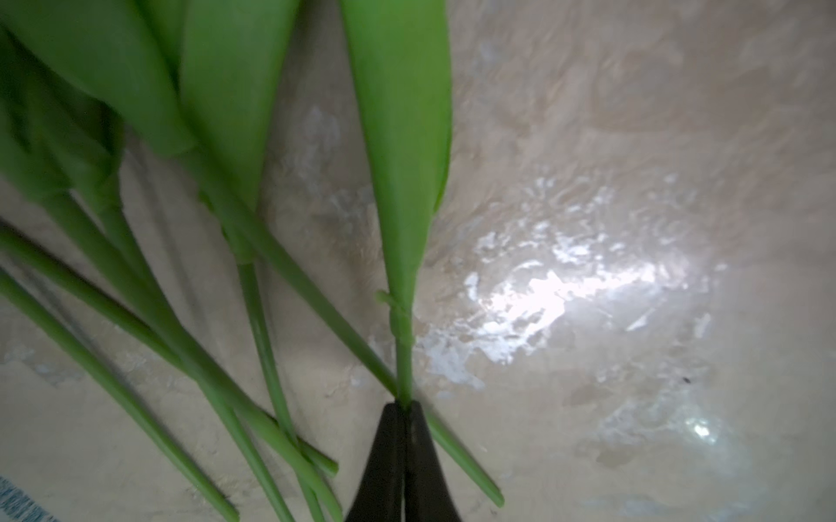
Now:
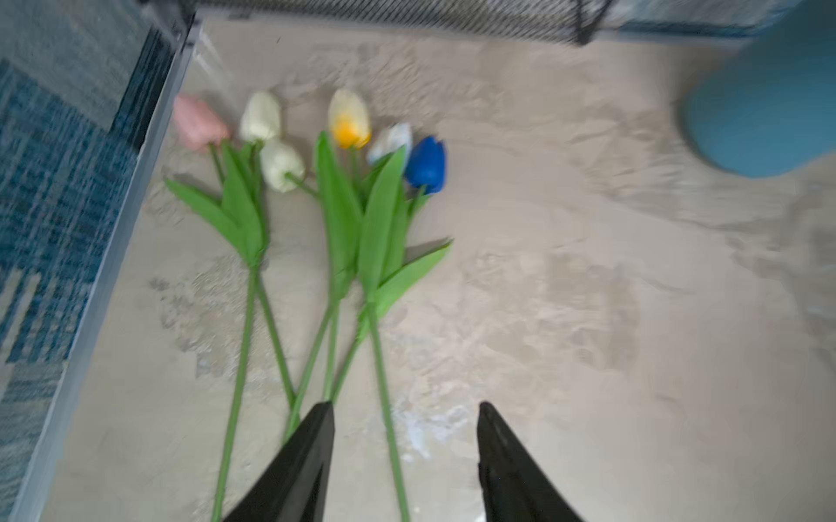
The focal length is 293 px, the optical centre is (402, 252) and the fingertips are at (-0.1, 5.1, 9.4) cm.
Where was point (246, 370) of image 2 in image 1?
[108, 359]
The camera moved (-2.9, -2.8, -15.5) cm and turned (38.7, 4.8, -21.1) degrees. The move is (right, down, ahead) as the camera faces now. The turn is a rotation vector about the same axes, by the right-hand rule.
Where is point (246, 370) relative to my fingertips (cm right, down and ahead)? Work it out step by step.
In image 1: (108, 359)
Lens distortion: small
With the camera's turn undone = (108, 359) rotated by (-38.7, -4.8, 21.1) degrees = (-210, 497)
Parallax in x = -210 - 246 = -456 px
Pixels from centre = -210 - 402 = -612 px
Depth = (focal length * move right - pixels from centre * move ahead) / parallax = (293 * (-2.9) - (-612) * (-15.5)) / (-456) = (-849.7 - 9486) / (-456) = -10335.7 / (-456) = 22.7 cm
Right of the camera ~ -12.1 cm
Down from the camera ~ 8.5 cm
From the fingertips = (right, down, depth) - fingertips = (-12.1, 8.5, 22.7) - (-0.1, 5.1, 9.4) = (-12.0, 3.4, 13.3) cm
Between the fingers? no
